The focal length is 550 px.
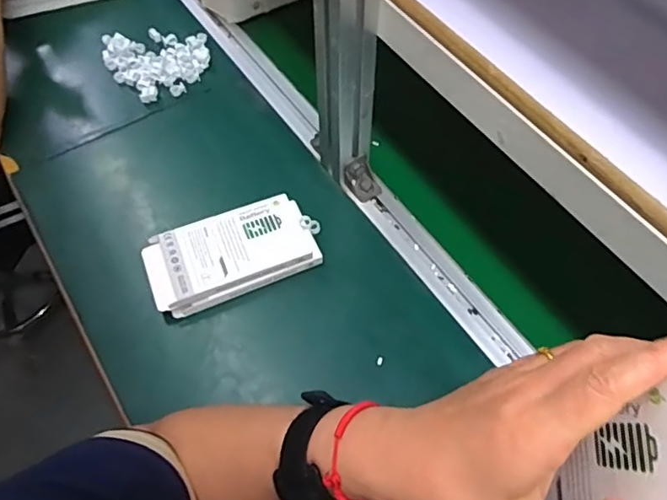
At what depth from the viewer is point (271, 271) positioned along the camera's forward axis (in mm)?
532

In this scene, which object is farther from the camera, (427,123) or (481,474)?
(427,123)

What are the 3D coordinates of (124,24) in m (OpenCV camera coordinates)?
(-0.280, -0.303, 0.752)

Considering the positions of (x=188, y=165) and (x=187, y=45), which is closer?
(x=188, y=165)

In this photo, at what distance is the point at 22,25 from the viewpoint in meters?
0.734

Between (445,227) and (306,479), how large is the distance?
1.179 ft

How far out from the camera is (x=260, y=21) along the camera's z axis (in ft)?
2.509

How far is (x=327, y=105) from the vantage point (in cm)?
53.0

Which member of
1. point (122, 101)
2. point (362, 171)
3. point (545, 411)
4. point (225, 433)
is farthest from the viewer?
point (122, 101)

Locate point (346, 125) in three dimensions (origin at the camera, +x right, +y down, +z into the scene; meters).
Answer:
(0.014, -0.122, 0.539)

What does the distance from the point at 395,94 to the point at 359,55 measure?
152 mm

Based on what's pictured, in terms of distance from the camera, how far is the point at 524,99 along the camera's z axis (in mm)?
368

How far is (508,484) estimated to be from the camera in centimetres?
23.7

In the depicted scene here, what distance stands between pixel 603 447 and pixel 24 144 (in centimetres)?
65.5

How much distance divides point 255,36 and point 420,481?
2.176 ft

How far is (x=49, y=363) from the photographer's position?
43.22 inches

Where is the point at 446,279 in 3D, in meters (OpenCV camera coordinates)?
(0.115, 0.030, 0.556)

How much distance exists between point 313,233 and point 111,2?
0.486 metres

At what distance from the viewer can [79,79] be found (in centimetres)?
71.5

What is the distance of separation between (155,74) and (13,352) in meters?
0.767

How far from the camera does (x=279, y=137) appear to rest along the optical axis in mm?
642

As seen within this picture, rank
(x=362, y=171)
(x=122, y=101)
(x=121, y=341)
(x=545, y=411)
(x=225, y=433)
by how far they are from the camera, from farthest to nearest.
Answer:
(x=122, y=101)
(x=362, y=171)
(x=121, y=341)
(x=225, y=433)
(x=545, y=411)

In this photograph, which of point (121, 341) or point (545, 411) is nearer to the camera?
point (545, 411)
